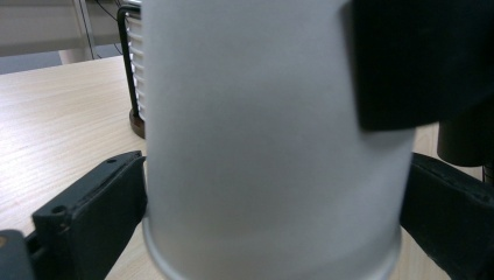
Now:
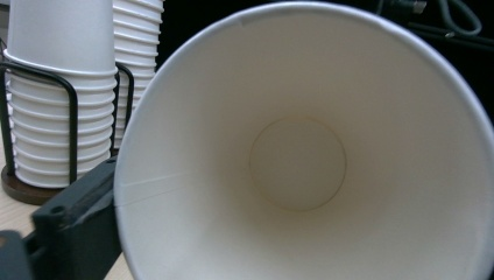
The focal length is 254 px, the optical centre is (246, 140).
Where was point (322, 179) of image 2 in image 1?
out of view
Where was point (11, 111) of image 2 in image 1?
[131, 56]
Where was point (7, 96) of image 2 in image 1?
[128, 41]
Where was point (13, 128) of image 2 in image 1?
[134, 73]
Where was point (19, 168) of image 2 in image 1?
[141, 110]
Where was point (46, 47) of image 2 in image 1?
out of view
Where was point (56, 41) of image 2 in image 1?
out of view
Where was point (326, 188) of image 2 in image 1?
out of view
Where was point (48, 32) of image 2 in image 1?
out of view
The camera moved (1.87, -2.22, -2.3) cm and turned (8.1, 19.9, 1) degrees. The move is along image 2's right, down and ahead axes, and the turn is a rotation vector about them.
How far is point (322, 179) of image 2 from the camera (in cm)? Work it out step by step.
Match in image 1: out of view, so can't triangulate
Depth by eye ≈ 12.4 cm
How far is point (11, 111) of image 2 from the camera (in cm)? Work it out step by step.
Match in image 1: (131, 56)
Lens distortion: small
Without the rotation = (131, 56) rotated by (-8.1, -19.9, -1) degrees = (6, 81)
Shift in y = 81 - 111 = -30 px
Pixels from centre = 81 - 140 = -59 px
Depth = (focal length * move down - pixels from centre * move ahead) / shift = (254 * (-2.22) - (-59) * (-2.3)) / (-30) = (-563.88 - 135.7) / (-30) = -699.58 / (-30) = 23.3 cm
